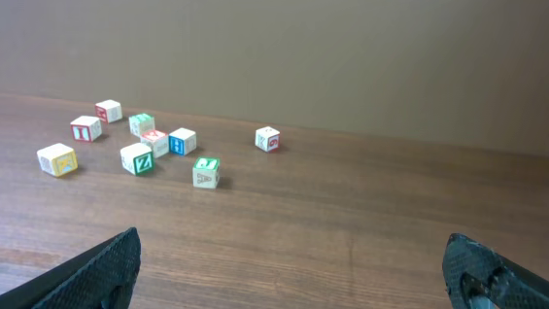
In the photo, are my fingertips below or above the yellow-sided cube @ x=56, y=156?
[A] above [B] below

B

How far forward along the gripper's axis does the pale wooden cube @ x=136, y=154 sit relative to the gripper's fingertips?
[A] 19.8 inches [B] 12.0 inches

B

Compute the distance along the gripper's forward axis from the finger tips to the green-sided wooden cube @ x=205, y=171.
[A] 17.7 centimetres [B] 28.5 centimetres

B

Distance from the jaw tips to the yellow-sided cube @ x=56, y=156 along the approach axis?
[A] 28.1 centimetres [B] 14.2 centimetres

A

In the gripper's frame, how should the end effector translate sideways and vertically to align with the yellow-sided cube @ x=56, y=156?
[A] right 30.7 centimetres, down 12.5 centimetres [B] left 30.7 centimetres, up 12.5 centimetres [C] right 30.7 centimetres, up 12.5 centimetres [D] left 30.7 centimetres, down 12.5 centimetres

D

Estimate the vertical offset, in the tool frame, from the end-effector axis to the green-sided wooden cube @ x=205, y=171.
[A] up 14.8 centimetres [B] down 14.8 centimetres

B

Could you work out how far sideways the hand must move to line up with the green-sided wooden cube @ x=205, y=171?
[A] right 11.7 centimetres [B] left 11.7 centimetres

B

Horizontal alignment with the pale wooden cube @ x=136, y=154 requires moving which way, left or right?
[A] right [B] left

B

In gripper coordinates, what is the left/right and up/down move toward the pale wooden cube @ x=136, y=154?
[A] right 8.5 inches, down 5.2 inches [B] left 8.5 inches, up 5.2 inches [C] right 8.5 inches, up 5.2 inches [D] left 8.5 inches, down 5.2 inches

D

